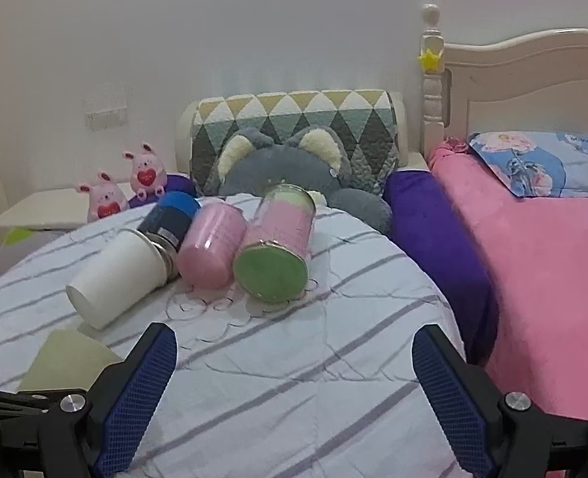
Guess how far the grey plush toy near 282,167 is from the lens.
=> about 986 millimetres
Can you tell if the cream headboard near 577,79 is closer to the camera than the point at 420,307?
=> nope
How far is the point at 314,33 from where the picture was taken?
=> about 1092 millimetres
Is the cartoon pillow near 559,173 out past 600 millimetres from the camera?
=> yep
